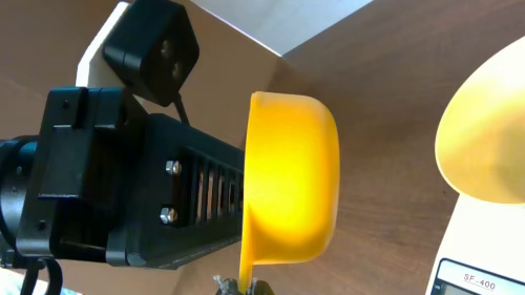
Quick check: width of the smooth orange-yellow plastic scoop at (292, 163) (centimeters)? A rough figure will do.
About 3 cm.
